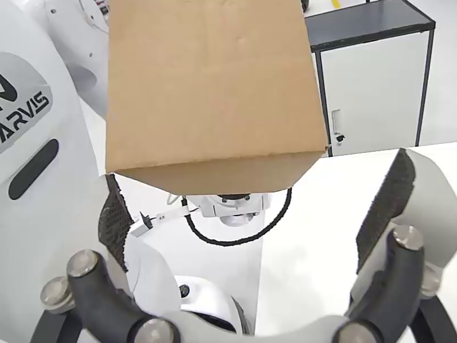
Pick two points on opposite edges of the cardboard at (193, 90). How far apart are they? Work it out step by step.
Actual size ≈ 8.6 cm
Edges: (109, 97), (316, 82)
Apparent size = sqrt((316 - 109)^2 + (97 - 82)^2) = 208 px
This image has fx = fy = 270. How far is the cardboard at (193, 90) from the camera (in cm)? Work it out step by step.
Depth = focal length * actual size / apparent size = 270 * 8.6 / 208 = 11.2 cm
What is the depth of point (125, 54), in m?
0.113
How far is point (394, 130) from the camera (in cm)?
113.4
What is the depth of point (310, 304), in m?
0.537
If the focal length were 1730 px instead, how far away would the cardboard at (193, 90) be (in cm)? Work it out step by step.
Depth = focal length * actual size / apparent size = 1730 * 8.6 / 208 = 71.5 cm
